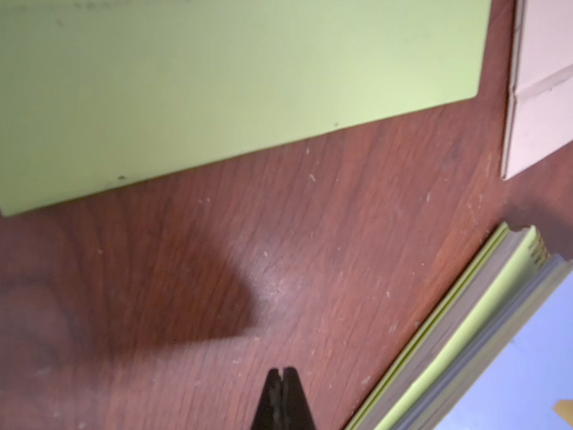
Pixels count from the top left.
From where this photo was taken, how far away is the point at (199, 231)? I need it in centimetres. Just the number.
8.6
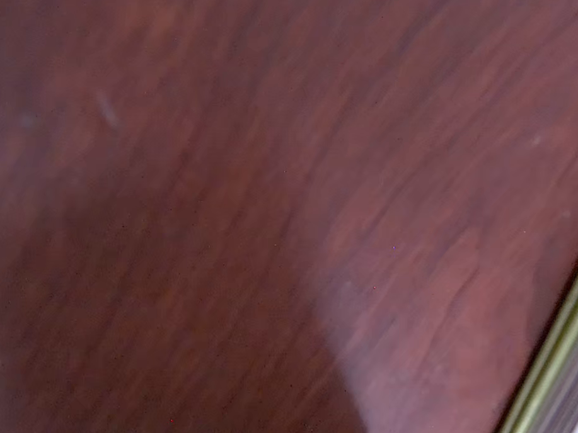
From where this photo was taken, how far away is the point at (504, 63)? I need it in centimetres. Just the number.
6.3
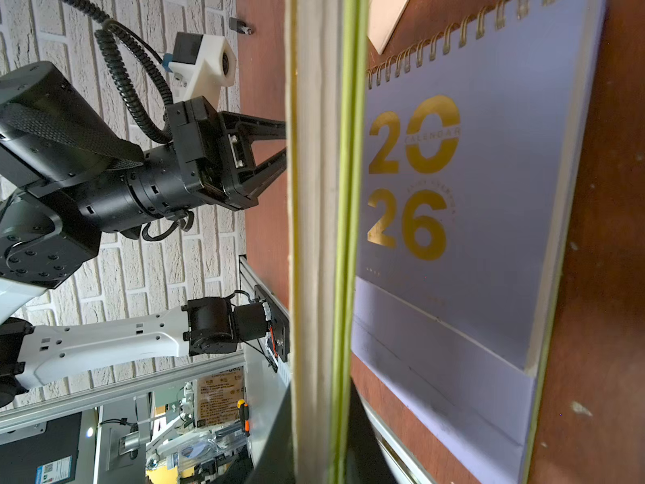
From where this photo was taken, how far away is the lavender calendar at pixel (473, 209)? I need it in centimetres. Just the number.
13.1
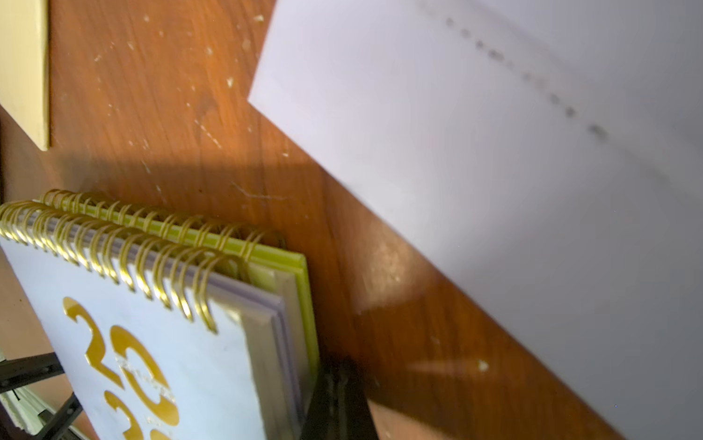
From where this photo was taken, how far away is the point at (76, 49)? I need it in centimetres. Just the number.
9.8
